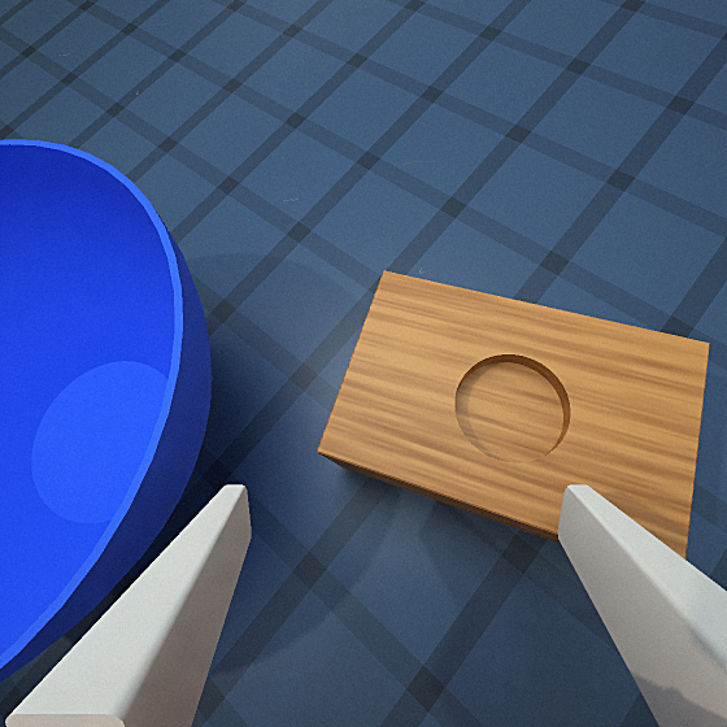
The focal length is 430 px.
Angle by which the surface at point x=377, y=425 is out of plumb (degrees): 90 deg
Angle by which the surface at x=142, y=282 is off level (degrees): 57 deg
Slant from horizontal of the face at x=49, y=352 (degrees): 50 deg
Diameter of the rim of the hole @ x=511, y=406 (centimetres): 4 cm
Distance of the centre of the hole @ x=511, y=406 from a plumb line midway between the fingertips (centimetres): 5 cm
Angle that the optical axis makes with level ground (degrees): 68 deg
